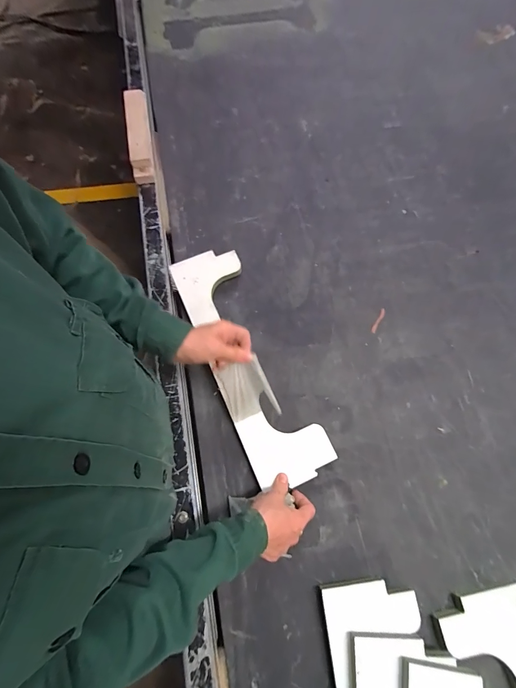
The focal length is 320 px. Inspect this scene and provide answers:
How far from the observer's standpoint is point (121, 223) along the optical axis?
1780 millimetres

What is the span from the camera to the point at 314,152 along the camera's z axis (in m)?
0.75

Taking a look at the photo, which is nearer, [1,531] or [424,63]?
[1,531]

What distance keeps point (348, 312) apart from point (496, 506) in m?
0.39

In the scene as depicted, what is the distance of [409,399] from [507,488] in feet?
0.65

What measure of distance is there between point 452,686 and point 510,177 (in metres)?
0.95

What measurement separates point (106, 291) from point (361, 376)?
428 millimetres

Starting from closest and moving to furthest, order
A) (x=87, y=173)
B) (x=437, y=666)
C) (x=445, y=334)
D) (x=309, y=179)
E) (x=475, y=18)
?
(x=437, y=666) < (x=445, y=334) < (x=309, y=179) < (x=475, y=18) < (x=87, y=173)

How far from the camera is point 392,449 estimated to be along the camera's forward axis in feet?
1.73

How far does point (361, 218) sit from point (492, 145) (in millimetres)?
406

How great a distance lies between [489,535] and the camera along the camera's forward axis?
49.0cm

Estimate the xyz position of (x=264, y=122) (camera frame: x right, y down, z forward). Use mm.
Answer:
(16, -547, 785)

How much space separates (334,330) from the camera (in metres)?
0.60

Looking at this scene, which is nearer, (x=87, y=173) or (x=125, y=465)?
(x=125, y=465)

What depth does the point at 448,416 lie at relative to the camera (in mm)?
550

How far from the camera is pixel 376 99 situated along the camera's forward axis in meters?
0.83

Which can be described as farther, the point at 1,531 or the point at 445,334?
the point at 445,334

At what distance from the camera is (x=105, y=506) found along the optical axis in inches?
9.70

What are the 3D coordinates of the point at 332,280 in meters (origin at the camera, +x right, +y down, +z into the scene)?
(0.149, -0.127, 0.636)

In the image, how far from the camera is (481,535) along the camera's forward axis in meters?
0.49

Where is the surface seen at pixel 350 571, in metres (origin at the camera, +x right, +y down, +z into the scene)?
(0.136, 0.336, 0.469)

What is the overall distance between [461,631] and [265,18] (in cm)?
146.1

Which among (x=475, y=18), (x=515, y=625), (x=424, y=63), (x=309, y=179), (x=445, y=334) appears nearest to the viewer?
(x=515, y=625)
